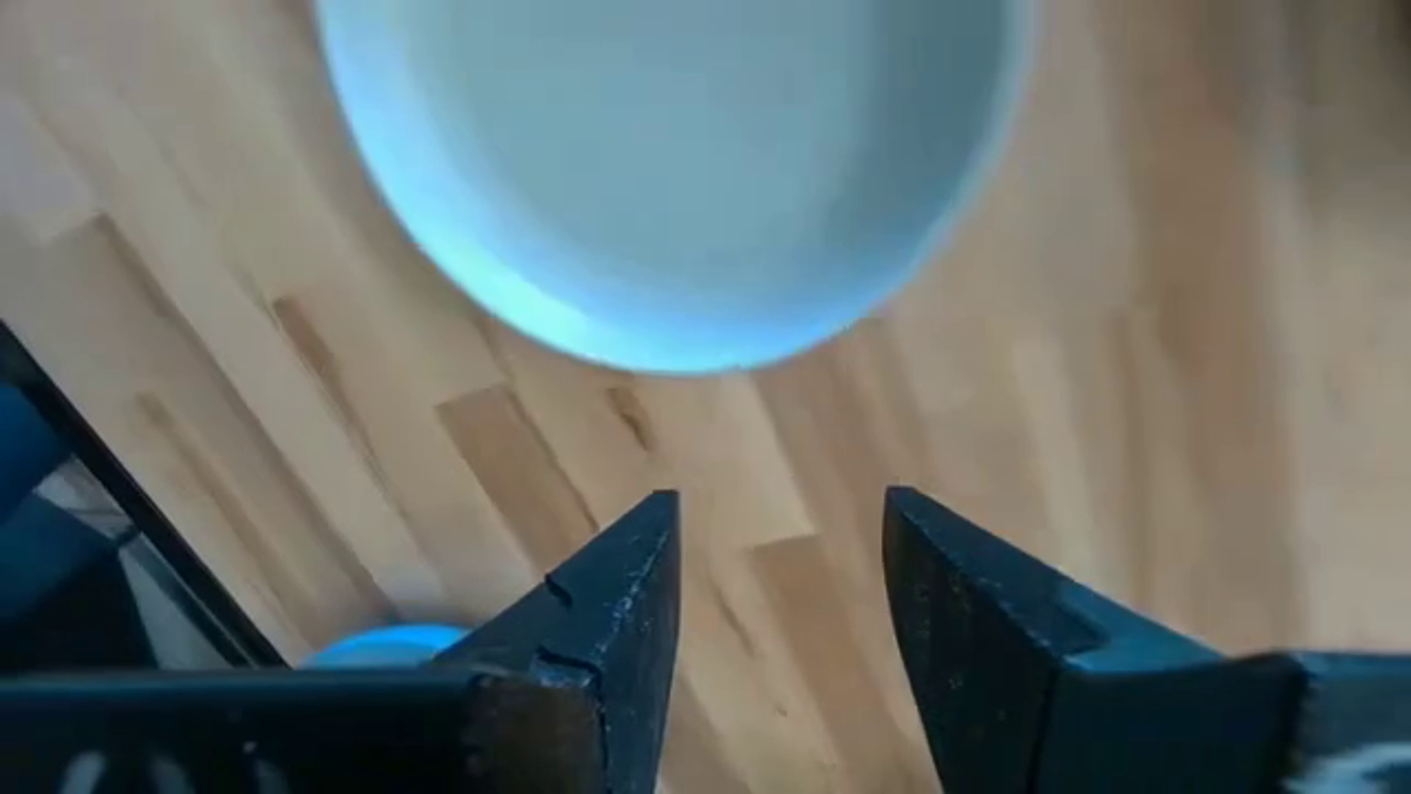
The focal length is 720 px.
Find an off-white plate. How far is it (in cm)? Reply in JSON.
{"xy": [677, 173], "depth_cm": 23.4}
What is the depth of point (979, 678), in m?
0.075
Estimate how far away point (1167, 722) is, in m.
0.050
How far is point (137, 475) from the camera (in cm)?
35.0
